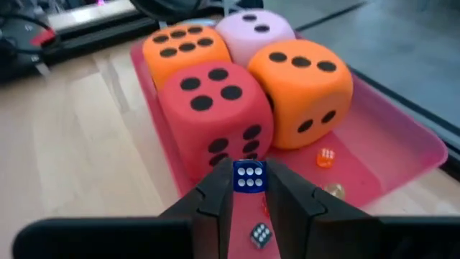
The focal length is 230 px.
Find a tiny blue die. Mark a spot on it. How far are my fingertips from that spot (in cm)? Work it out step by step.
Where the fingertips would meet: pixel (250, 169), depth ~ 10.9 cm
Tiny blue die: pixel (249, 169), depth ~ 10.3 cm
Forward = object depth - fingertip depth = 10.3 - 10.9 = -0.6 cm
Right of the fingertips ~ -0.1 cm
Down from the fingertips ~ -0.1 cm
Total distance = sqrt(forward**2 + right**2 + down**2) = sqrt((-0.6)**2 + (-0.1)**2 + (-0.1)**2) = 0.6 cm
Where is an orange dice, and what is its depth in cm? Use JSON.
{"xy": [302, 74], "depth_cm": 19.3}
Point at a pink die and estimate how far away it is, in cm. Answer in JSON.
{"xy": [253, 28], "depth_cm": 24.5}
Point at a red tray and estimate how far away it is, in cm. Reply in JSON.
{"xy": [387, 148], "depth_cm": 23.2}
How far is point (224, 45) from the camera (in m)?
0.224
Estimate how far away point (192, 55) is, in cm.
21.1
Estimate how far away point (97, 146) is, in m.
0.252
